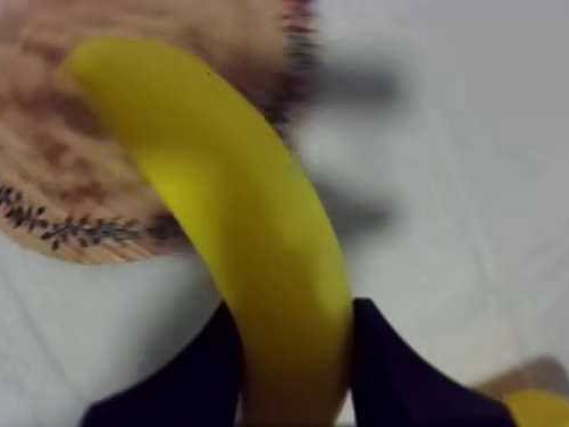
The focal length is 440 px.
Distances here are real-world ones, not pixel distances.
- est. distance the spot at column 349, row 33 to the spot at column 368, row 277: 182 mm
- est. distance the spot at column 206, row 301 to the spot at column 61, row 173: 140 mm
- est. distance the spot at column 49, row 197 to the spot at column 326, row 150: 203 mm
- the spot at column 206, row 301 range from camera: 310 mm
